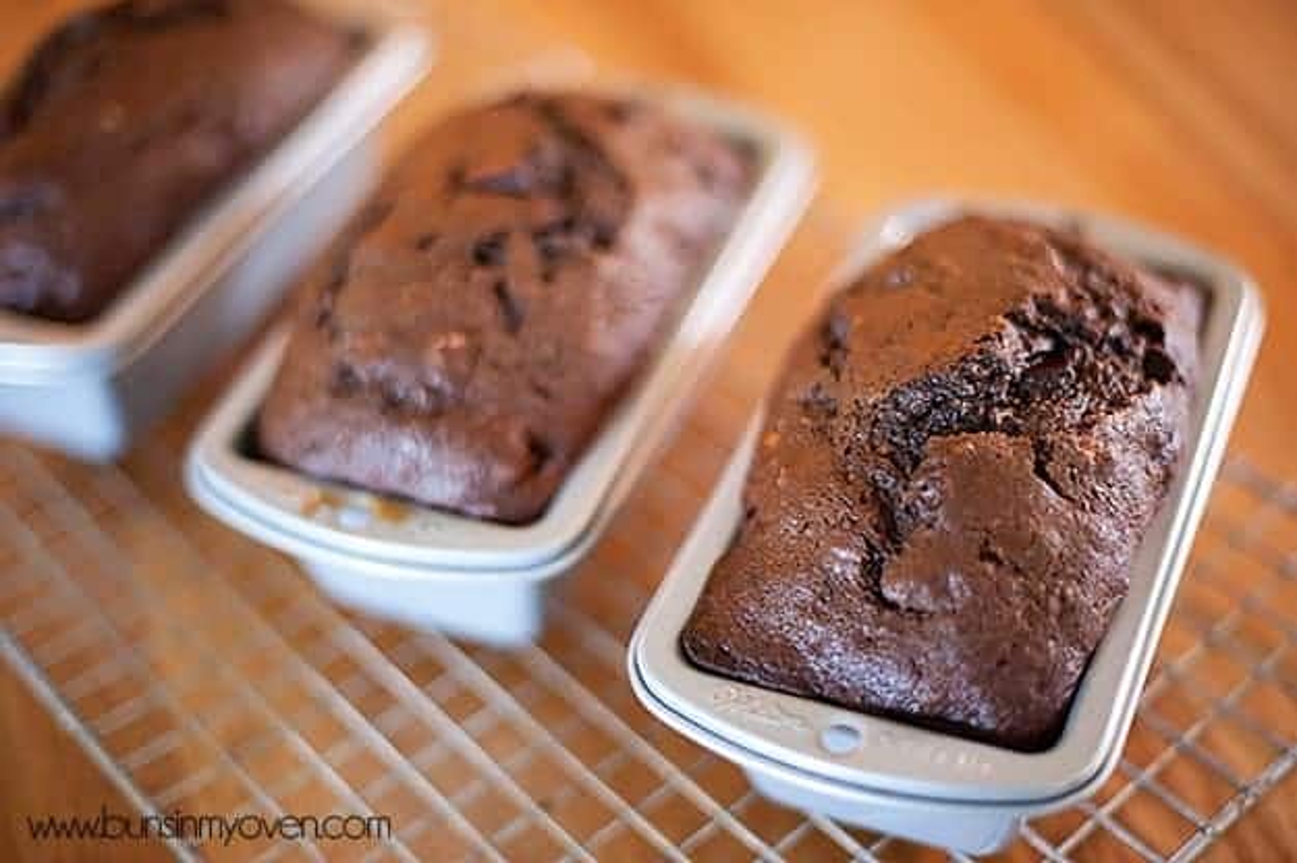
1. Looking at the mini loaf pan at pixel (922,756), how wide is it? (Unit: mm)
approx. 94 mm
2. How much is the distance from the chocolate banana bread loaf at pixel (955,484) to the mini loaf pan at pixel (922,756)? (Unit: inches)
approx. 2.1 in
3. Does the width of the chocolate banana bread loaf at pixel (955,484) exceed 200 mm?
no
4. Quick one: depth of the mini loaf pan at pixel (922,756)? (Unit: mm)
approx. 422 mm
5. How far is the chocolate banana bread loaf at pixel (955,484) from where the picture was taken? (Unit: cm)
approx. 44.0 cm
